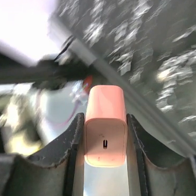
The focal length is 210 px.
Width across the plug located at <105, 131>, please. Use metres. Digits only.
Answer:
0.024
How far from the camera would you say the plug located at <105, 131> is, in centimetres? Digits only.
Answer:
12.1
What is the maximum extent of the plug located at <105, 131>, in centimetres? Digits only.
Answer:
5.8
